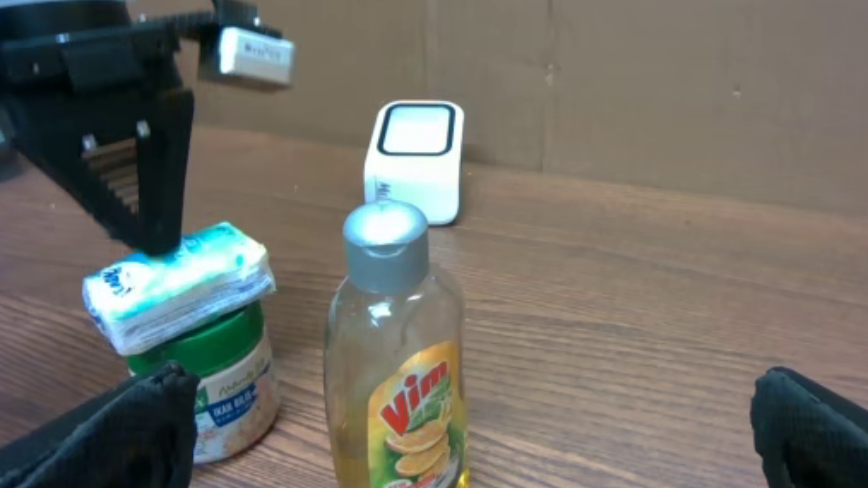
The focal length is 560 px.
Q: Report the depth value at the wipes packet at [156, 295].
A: 24.5 centimeters.
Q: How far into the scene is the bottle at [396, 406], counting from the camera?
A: 22.0 centimeters.
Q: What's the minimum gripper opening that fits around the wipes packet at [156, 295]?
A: 3.6 centimeters.
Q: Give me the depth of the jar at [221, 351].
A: 26.8 centimeters.
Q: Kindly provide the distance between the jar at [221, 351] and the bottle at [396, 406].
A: 10.5 centimeters.
